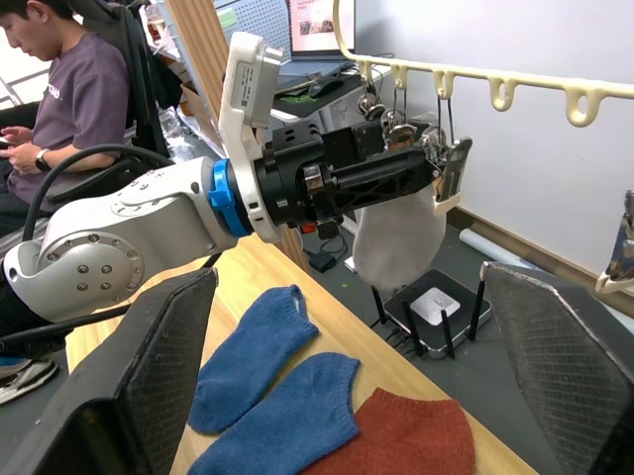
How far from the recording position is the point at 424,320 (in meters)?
1.156

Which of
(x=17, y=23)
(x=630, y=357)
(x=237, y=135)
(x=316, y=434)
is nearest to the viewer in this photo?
(x=630, y=357)

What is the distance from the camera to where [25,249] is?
215 millimetres

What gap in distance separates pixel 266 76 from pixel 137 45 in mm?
1069

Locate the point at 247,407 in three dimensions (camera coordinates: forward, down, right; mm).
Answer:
(349, 155, -64)

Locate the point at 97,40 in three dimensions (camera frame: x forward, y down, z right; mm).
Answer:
(1002, -521, -582)

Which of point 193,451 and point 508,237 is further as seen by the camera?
point 508,237

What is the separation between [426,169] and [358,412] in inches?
8.43

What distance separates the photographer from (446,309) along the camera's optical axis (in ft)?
3.768

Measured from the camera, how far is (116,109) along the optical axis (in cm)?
100.5

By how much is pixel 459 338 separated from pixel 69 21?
136.5cm

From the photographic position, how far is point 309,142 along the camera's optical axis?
0.697 ft

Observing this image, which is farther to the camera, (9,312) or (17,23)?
(17,23)

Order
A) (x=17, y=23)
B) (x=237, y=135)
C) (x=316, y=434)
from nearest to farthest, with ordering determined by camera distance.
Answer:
(x=237, y=135)
(x=316, y=434)
(x=17, y=23)

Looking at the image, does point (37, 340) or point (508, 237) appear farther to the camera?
point (508, 237)

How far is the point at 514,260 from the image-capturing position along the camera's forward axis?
1.169 metres

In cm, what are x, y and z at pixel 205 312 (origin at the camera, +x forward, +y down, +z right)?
(9.8, 1.9, -2.8)

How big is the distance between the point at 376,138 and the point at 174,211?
128mm

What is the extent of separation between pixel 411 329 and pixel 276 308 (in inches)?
31.09

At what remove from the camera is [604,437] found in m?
0.063

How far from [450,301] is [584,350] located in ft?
3.821

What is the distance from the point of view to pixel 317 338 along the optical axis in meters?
0.395

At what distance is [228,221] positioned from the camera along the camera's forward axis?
23.2 centimetres
